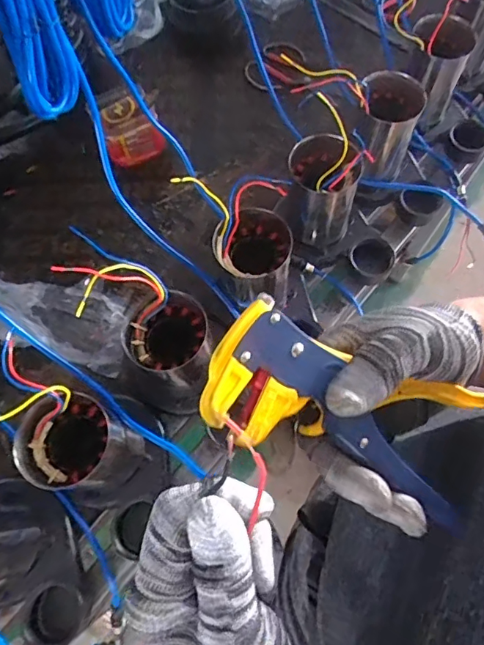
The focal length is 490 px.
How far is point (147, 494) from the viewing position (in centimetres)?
60.2

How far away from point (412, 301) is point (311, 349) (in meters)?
1.461

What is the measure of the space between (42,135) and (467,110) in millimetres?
724

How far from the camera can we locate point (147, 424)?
65.4cm

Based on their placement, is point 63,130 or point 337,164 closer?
point 337,164

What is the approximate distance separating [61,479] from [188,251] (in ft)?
1.267

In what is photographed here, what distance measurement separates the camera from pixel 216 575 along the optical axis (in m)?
0.213

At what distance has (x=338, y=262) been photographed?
0.714m

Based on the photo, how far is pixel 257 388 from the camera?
0.250 m

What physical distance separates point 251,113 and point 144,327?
0.478 metres

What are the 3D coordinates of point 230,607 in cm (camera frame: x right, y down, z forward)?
(-0.4, 11.9, 21.3)

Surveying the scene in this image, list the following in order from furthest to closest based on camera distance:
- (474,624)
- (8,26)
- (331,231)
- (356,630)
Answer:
(331,231)
(8,26)
(356,630)
(474,624)

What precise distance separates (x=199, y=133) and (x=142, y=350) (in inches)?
18.22

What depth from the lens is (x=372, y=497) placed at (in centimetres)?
25.4

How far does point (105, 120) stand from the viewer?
0.794 metres

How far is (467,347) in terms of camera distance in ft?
0.880

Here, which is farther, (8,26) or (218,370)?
(8,26)

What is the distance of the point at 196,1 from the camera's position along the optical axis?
83.6 cm

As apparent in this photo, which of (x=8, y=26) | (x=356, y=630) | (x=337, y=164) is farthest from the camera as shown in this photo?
(x=337, y=164)

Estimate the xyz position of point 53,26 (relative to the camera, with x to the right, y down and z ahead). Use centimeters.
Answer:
(-16.3, -25.6, 41.3)

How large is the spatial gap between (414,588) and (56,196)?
732 mm

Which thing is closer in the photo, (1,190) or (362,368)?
(362,368)

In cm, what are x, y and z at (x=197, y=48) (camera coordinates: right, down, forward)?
(-8.2, -51.2, 88.1)
